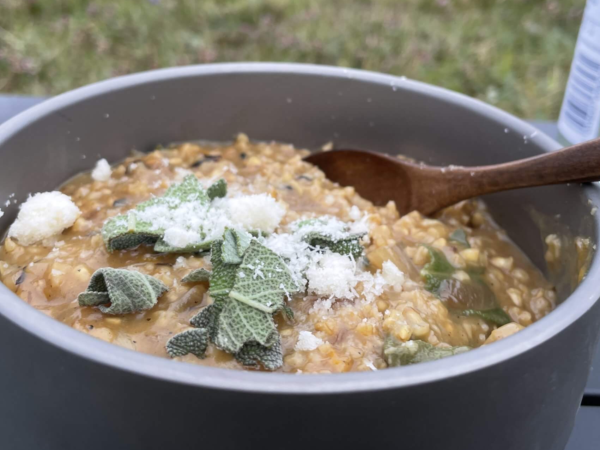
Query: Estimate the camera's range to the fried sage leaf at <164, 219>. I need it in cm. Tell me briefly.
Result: 22.5 centimetres or so.
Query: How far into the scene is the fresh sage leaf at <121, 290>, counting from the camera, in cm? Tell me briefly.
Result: I'd say 20.0 centimetres.
